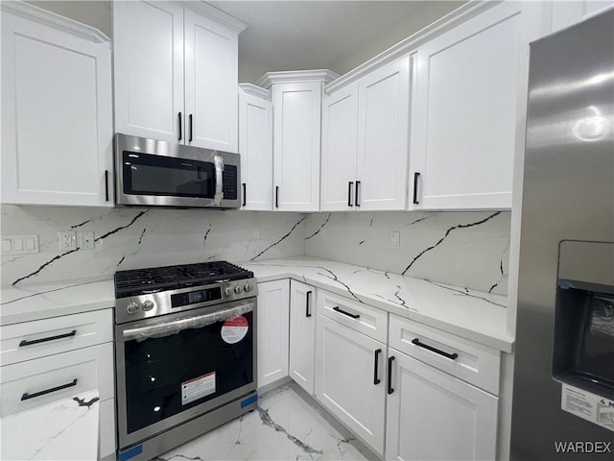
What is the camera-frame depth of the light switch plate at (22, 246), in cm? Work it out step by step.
Edges: (1, 245), (39, 244)
Real span parallel to the image plane ≈ 22.1 cm
Span in the image = sqrt((39 - 1)^2 + (245 - 244)^2) = 38 px
Focal length ≈ 270 px
Distance from the camera = focal length * real span / span in the image = 270 * 22.1 / 38 = 157.0 cm
